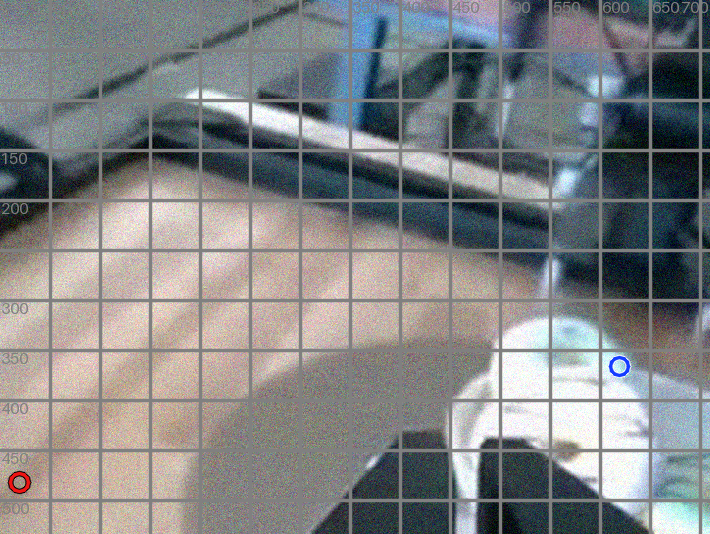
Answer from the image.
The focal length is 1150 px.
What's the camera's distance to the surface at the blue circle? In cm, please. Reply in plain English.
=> The z-distance from the camera to the surface at the blue circle is 55.7 cm.
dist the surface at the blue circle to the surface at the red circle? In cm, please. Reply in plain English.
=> The direct distance between the surface at the blue circle and the surface at the red circle works out to 28.4 cm.
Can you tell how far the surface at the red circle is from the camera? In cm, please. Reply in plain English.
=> Looking through the camera, the surface at the red circle is about 48.0 cm away.
